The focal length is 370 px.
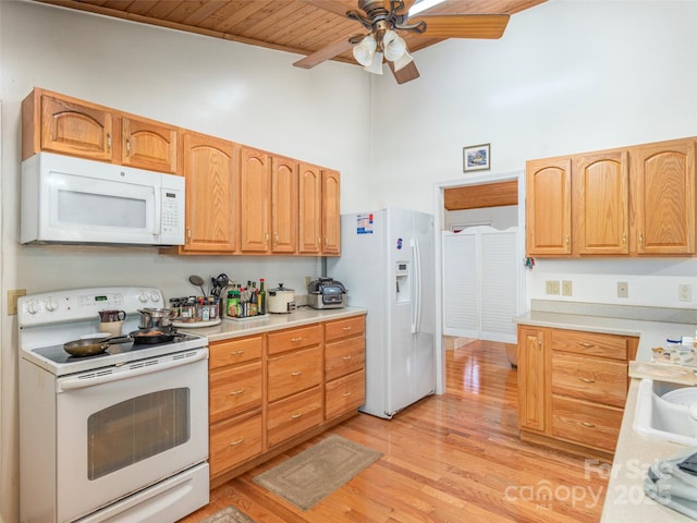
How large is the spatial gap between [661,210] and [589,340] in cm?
98

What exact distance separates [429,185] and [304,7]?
1.96 metres

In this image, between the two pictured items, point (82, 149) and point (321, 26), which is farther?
point (321, 26)

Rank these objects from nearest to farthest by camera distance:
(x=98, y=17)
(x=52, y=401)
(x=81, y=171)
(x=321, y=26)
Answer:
(x=52, y=401), (x=81, y=171), (x=98, y=17), (x=321, y=26)

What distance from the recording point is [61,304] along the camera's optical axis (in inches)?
80.6

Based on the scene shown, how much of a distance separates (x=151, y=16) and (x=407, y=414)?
11.8ft

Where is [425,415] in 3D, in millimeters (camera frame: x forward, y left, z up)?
(3299, -677, -1358)

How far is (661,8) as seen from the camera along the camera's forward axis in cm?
269

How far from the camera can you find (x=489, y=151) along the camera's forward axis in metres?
3.48

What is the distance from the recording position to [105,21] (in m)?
2.33

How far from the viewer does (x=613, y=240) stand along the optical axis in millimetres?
2641

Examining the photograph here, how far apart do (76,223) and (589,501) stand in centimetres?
318

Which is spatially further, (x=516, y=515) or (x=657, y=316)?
(x=657, y=316)

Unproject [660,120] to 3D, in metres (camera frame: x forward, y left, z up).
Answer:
(2.71, -2.26, 1.02)

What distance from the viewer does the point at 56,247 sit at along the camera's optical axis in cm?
211

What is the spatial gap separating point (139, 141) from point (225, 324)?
1.25 meters

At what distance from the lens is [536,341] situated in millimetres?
2721

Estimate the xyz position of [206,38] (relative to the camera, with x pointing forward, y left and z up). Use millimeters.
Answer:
(2852, 1083, 1697)

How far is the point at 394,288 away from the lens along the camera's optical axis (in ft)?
10.6

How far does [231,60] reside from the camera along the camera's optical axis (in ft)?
9.93

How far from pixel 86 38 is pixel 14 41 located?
1.21ft

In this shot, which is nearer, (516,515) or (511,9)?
(516,515)

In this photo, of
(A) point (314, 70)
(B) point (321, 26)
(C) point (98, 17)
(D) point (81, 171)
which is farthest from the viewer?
(A) point (314, 70)
